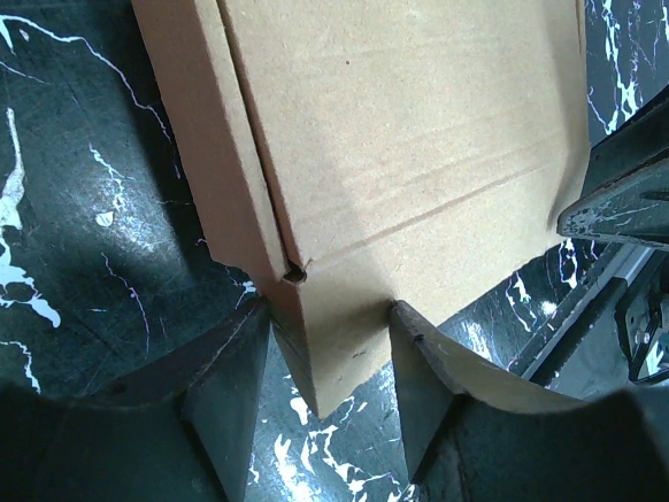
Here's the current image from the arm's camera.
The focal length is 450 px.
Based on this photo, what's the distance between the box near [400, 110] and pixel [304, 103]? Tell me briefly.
Around 0.035 m.

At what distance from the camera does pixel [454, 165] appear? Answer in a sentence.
It's about 0.154 m away.

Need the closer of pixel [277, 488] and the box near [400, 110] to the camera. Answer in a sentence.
The box near [400, 110] is nearer.

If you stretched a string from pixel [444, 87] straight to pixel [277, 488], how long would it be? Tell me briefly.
0.173 m or so.

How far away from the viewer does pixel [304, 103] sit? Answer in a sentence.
It's about 0.117 m away.

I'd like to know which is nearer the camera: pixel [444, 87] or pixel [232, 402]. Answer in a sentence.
That would be pixel [232, 402].

